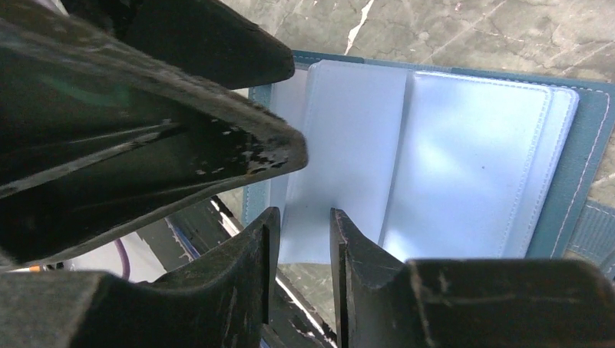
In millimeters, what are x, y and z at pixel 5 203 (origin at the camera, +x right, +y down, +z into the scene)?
(-72, 7, 81)

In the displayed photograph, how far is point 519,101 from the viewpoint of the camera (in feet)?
0.403

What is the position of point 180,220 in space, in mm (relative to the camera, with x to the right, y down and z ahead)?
(-115, 43, 306)

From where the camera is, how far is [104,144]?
8.1cm

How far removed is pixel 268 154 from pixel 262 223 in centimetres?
3.4

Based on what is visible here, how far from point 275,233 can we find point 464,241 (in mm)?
84

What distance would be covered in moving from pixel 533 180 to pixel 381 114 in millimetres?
65

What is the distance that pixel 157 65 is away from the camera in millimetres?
76

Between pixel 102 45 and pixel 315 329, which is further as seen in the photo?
pixel 315 329

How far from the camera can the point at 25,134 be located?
78 millimetres

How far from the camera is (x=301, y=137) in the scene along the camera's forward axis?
0.312ft

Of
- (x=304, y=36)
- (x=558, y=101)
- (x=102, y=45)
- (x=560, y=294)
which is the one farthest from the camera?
(x=304, y=36)

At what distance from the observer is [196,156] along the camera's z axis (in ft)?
0.298

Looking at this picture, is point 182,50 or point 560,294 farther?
point 182,50

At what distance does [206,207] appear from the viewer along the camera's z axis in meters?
0.279

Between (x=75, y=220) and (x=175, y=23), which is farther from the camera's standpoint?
(x=175, y=23)

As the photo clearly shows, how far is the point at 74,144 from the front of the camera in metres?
0.081

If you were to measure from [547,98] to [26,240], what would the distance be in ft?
0.548

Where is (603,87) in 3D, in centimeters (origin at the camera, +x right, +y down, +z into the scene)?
(10.5, -3.0, 11.4)

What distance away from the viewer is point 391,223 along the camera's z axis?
167mm

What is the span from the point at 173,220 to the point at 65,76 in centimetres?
26.1

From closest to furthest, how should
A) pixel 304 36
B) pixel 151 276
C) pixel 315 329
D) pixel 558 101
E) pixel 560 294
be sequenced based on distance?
pixel 560 294 → pixel 558 101 → pixel 304 36 → pixel 315 329 → pixel 151 276

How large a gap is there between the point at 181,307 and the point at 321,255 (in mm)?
123
